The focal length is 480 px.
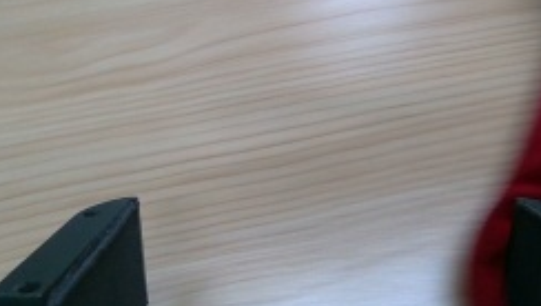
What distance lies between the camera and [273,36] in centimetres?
16.2

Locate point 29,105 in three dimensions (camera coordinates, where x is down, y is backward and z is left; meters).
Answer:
(-0.015, -0.155, 0.076)

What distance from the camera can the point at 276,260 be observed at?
0.114m

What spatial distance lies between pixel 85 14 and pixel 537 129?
0.508 feet

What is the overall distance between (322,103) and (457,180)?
0.044 m

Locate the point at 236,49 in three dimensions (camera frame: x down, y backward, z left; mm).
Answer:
(-33, -160, 11)

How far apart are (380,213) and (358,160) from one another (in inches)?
0.67

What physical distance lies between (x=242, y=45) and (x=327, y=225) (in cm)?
7.2

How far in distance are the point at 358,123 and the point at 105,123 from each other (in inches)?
2.95

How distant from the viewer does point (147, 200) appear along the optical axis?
0.128 metres

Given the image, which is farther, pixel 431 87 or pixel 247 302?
pixel 431 87

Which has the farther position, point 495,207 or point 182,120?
point 182,120

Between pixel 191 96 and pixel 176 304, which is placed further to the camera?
pixel 191 96

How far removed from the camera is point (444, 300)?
10.4cm

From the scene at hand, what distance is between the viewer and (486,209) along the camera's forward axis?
0.116 m

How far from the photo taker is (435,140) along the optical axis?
13.0cm

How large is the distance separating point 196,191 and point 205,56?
0.052m

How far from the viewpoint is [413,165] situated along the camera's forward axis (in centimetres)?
12.6

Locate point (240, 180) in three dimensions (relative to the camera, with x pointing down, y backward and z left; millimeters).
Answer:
(8, -129, 8)

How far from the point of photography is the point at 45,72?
0.164m

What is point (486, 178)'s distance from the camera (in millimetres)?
122
